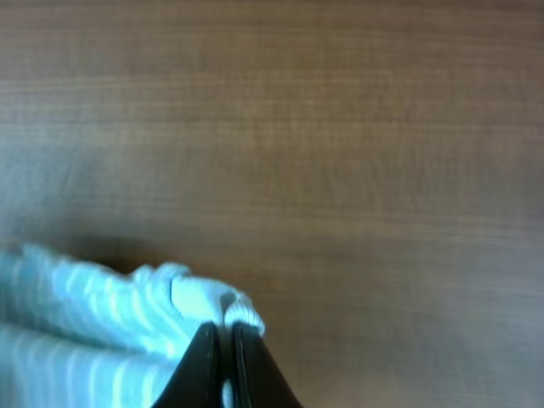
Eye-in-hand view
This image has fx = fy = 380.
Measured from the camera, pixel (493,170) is 7.4 inches away.
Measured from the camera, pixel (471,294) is 7.3 inches away.
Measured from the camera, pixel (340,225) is 7.5 inches away.
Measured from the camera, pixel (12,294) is 7.2 inches away.
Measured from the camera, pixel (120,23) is 7.9 inches away.
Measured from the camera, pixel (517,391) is 7.2 inches away.
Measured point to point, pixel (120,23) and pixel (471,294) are 9.0 inches apart.
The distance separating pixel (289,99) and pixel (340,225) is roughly 2.7 inches.
